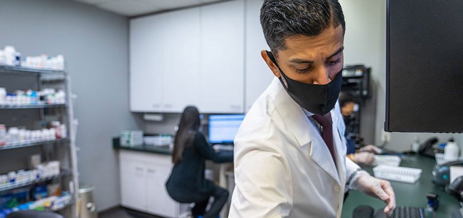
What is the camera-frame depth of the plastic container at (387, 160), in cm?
187.0
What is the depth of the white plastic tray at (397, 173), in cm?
147.9
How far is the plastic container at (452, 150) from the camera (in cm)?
183.2
